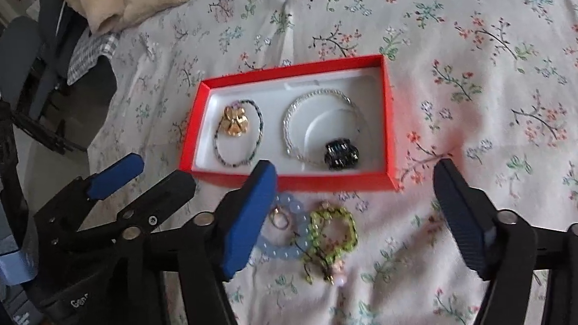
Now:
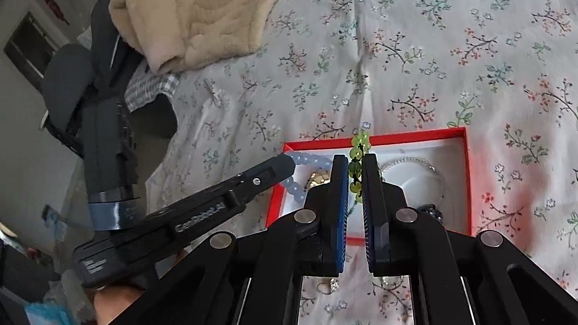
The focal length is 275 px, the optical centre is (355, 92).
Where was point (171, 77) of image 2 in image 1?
[111, 37]
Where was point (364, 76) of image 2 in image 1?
[288, 15]
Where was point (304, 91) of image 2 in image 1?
[230, 34]
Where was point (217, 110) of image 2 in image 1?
[151, 64]
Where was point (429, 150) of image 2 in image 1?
[345, 82]
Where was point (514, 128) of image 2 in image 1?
[444, 65]
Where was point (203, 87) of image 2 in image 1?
[138, 42]
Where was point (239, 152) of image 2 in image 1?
[166, 102]
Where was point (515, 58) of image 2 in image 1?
out of view
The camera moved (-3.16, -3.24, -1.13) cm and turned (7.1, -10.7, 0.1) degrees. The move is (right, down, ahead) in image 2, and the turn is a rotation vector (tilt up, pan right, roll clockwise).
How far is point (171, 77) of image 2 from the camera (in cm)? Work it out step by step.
In image 1: (111, 37)
Lens distortion: too large to triangulate
Depth by eye ~ 66.0 cm
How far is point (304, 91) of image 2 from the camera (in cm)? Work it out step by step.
In image 1: (230, 34)
Lens distortion: too large to triangulate
Depth by eye ~ 38.7 cm
